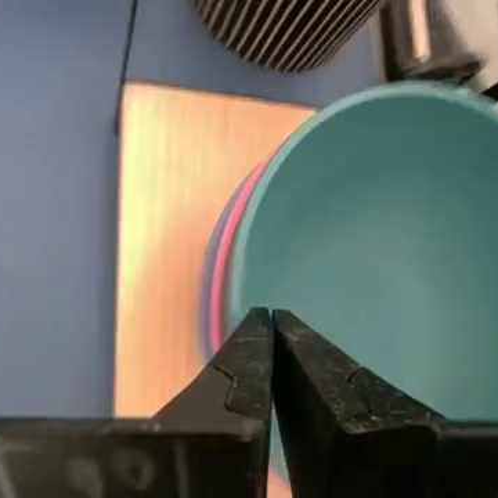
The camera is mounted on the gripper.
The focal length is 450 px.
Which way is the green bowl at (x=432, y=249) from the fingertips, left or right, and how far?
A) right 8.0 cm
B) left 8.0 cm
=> A)
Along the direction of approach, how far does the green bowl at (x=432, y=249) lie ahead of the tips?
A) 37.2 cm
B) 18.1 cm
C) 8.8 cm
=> C)
